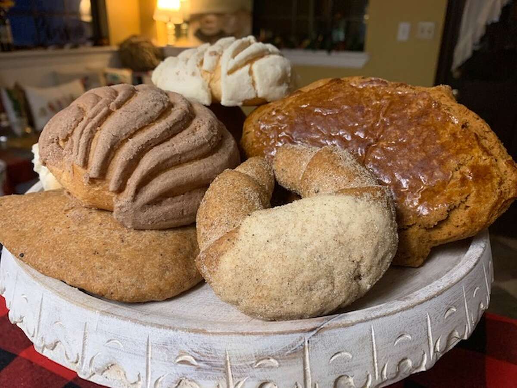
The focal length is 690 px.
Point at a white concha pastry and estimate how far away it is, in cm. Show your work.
Location: (227, 73)
Edge pixels: (153, 73), (292, 73)
Span in pixels = 292 - 153 = 139 px
True span ~ 10.2 cm
Distance from the camera = focal length * true span / span in pixels = 690 * 10.2 / 139 = 50.6 cm
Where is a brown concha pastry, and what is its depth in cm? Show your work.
Location: (138, 154)
Edge pixels: (40, 140), (235, 165)
Span in pixels = sqrt((235 - 40)**2 + (165 - 140)**2) = 197 px
True span ~ 11.8 cm
Distance from the camera = focal length * true span / span in pixels = 690 * 11.8 / 197 = 41.3 cm
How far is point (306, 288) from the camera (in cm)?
35.8
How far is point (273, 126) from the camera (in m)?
0.484
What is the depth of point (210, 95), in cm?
50.2
